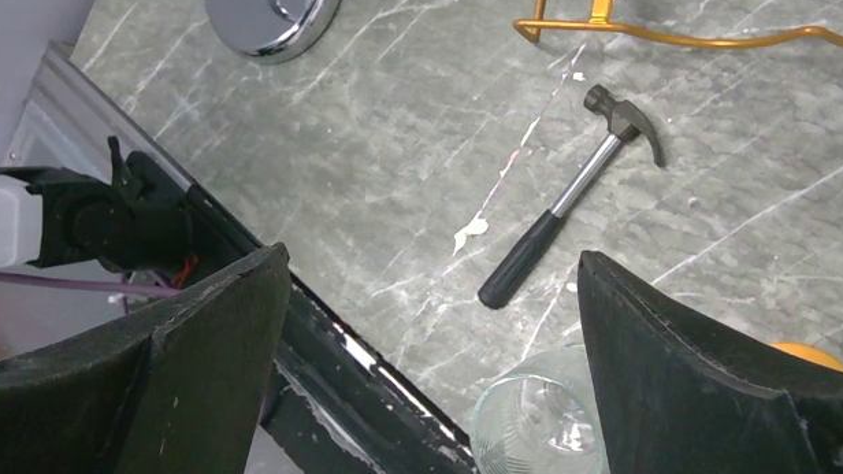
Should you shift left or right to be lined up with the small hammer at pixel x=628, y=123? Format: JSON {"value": "right"}
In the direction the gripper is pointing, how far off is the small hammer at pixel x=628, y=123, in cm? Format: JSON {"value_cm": 19.0}
